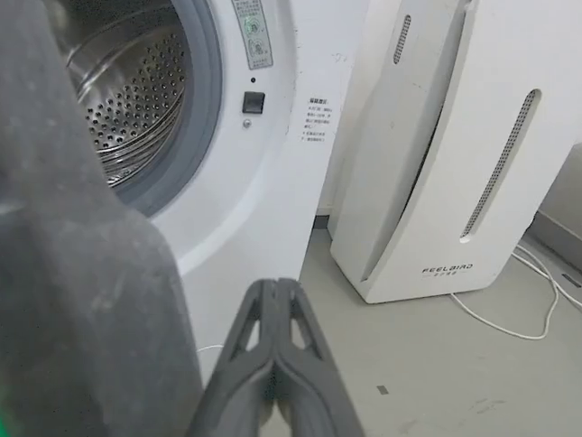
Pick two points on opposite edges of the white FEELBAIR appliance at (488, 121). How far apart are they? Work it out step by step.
Actual size ~ 45.0 cm
Edges: (371, 58), (562, 161)
Size in pixels = sqrt((562 - 371)**2 + (161 - 58)**2) = 217 px
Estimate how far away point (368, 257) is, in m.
0.97
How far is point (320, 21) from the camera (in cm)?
40.8
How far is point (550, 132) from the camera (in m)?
0.81
